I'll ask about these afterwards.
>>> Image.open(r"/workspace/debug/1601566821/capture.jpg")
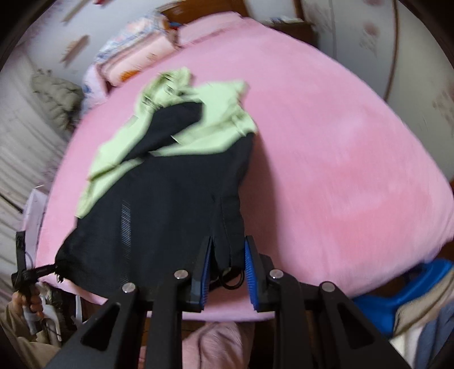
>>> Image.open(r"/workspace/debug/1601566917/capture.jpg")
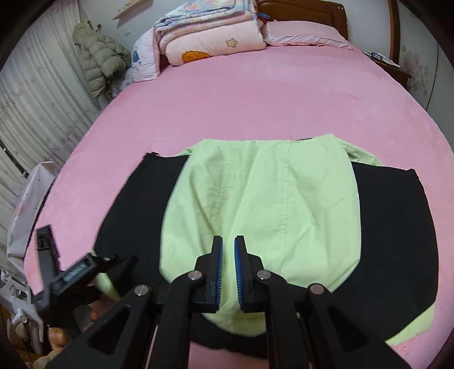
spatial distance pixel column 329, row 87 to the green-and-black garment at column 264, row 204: 499 mm
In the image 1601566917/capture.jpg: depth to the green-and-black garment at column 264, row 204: 202 mm
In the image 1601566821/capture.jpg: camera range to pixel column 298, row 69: 390 mm
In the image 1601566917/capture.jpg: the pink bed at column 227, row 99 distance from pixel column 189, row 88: 236 mm
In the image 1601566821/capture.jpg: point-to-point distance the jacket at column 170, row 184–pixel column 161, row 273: 153 mm
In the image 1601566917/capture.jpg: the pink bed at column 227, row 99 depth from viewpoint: 465 mm
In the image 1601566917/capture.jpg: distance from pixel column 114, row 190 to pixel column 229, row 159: 335 mm
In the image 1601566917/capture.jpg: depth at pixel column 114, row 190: 381 mm
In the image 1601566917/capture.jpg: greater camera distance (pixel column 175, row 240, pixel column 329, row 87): pixel column 329, row 87
